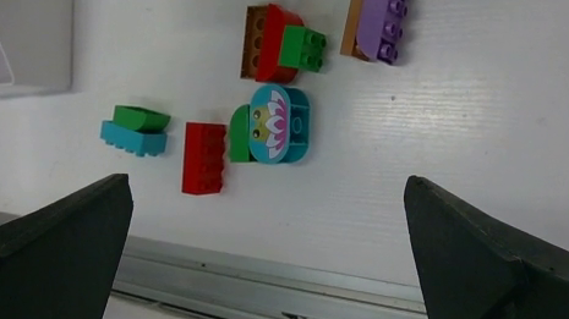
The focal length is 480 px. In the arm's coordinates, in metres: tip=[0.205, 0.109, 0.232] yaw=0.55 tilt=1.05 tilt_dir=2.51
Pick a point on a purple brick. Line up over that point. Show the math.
Purple brick: pixel (384, 10)
Spot straight below the gripper: (455, 171)
Gap right in the picture ≈ -0.035 m
Gap up in the picture ≈ 0.108 m
Picture right, in the arm's axes = (cos(yaw), sin(yaw)) = (cos(0.55), sin(0.55)) = (0.853, 0.523)
Picture up, in the arm's axes = (-sin(yaw), cos(yaw)) = (-0.523, 0.853)
Move = gap right × picture right + gap up × picture up = -0.035 × (0.853, 0.523) + 0.108 × (-0.523, 0.853) = (-0.086, 0.074) m
New position = tip + move = (0.205, 0.109) + (-0.086, 0.074) = (0.119, 0.183) m
Distance to move = √((-0.086)² + 0.074²) = 0.113 m
Lined up to begin with (within 0.02 m)? 0.113 ≥ 0.02, so no
